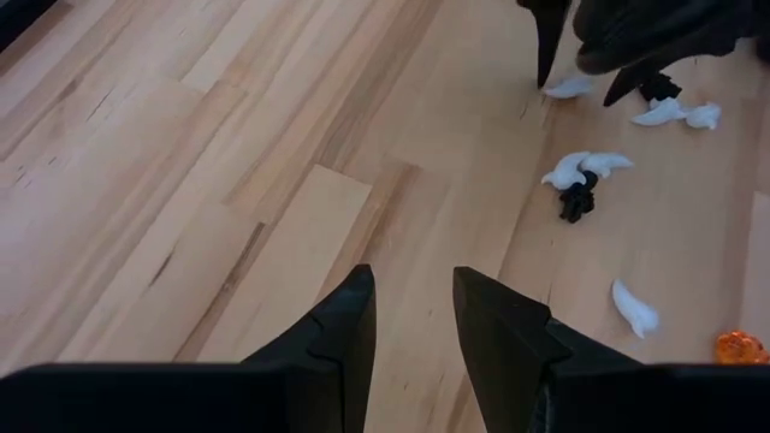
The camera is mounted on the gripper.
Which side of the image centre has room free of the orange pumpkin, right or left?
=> left
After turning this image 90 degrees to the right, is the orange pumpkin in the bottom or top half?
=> bottom
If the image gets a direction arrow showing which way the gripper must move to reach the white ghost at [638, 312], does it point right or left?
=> right
